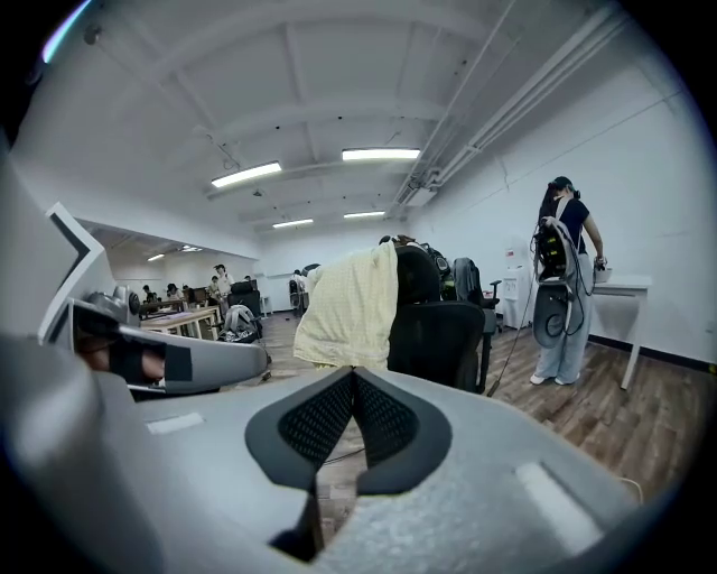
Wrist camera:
Question: In this picture, how far from the camera is the point at (x=210, y=204)? (Unit: m)
Answer: About 3.03 m.

Question: In this picture, how far from the camera is the point at (x=286, y=132)? (Unit: m)
Answer: About 2.22 m.

Question: In this picture, how far from the camera is the point at (x=215, y=324)? (Unit: m)
Answer: About 2.10 m.

Question: In this picture, how far from the camera is the point at (x=206, y=371)? (Unit: m)
Answer: About 0.07 m.

